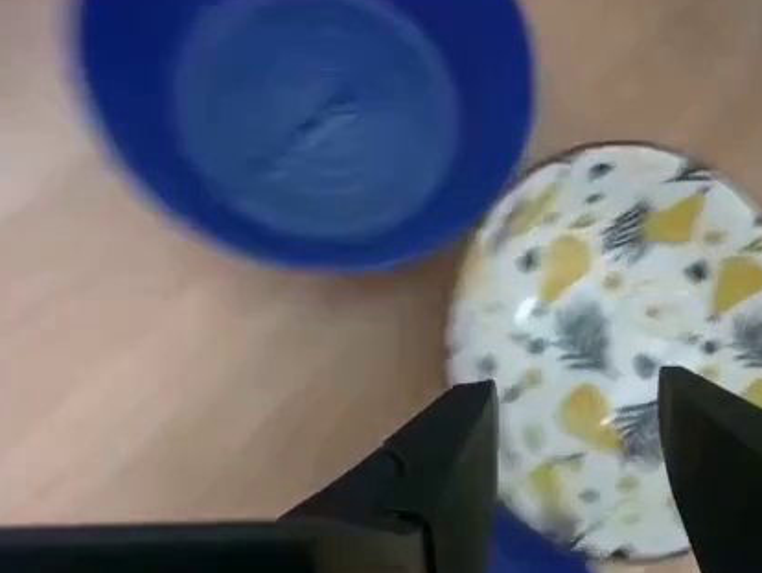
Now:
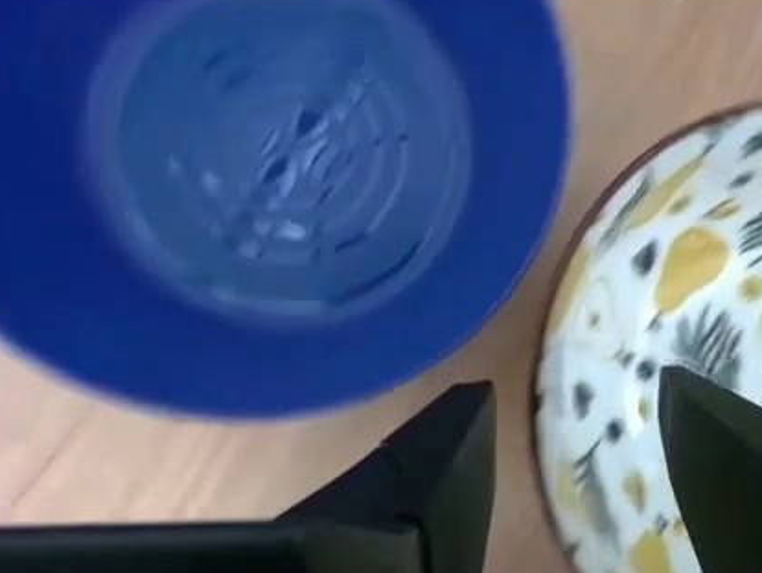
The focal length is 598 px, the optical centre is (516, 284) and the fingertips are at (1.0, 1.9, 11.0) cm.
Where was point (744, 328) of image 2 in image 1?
[610, 313]
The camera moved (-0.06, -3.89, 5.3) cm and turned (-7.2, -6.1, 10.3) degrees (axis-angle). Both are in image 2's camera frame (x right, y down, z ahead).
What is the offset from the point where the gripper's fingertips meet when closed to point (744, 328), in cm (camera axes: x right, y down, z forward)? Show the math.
Match in image 1: (610, 313)
Lens distortion: small
With the camera's turn undone = (610, 313) rotated by (7.2, 6.1, -10.3) degrees = (674, 214)
Shift in y = 214 - 328 = -114 px
Pixels from centre = 214 - 284 = -70 px
Depth = (focal length * move down - pixels from centre * move ahead) / shift = (598 * (-3.89) - (-70) * 5.3) / (-114) = (-2326.22 - (-371)) / (-114) = -1955.22 / (-114) = 17.2 cm
Right of the camera = (x - centre x) * depth / focal length = (744 - 516) * 17.2 / 598 = 6.6 cm
Down from the camera = (y - centre y) * depth / focal length = (328 - 284) * 17.2 / 598 = 1.3 cm
From the fingertips = (right, down, depth) - fingertips = (6.6, 1.3, 17.2) - (1.0, 1.9, 11.0) = (5.6, -0.6, 6.2) cm
Would closing now pinch that exact spot? no
